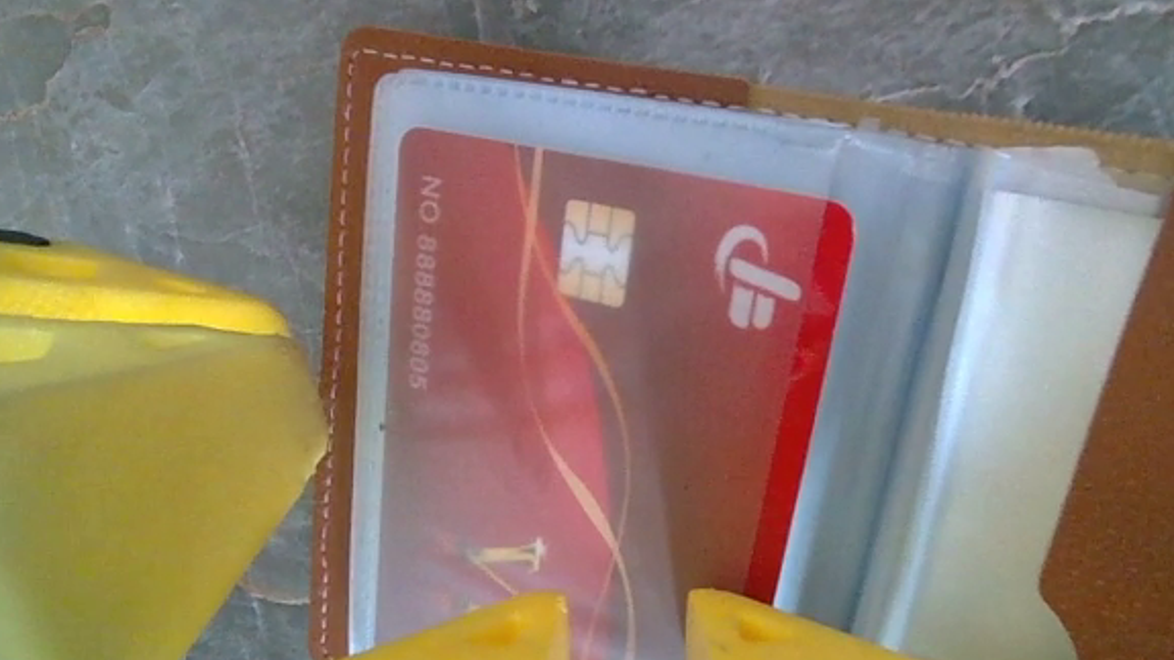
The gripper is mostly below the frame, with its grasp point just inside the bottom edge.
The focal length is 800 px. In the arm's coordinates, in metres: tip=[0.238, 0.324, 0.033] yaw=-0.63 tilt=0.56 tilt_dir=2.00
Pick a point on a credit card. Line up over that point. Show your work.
Credit card: pixel (599, 438)
Going straight down, the gripper lands at: (633, 625)
Offset right in the picture ≈ -0.004 m
Offset up in the picture ≈ 0.023 m
Picture right, in the arm's axes = (cos(yaw), sin(yaw)) = (cos(-0.63), sin(-0.63)) = (0.808, -0.589)
Picture up, in the arm's axes = (-sin(yaw), cos(yaw)) = (0.589, 0.808)
Move = offset right * picture right + offset up * picture up = -0.004 * (0.808, -0.589) + 0.023 * (0.589, 0.808) = (0.010, 0.021) m
New position = tip + move = (0.238, 0.324) + (0.010, 0.021) = (0.248, 0.345) m
Distance to move = sqrt(0.010^2 + 0.021^2) = 0.023 m
Lined up to begin with (within 0.02 m)? 0.023 >= 0.02, so no
